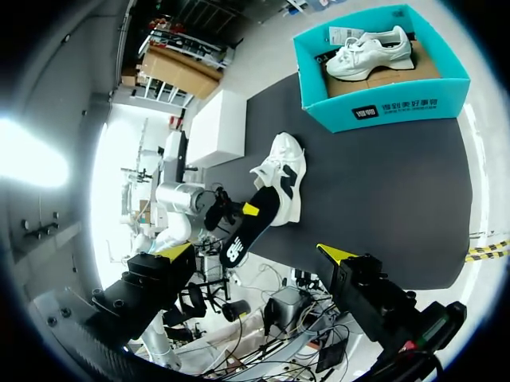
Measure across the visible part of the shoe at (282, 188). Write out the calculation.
Physical size ≈ 24.7 cm
Edges: (272, 142), (289, 220)
Size in pixels = √((289 − 272)² + (220 − 142)²) = 80 px
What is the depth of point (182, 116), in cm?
447.5
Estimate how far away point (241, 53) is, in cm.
242.1
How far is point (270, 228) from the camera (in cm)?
58.2
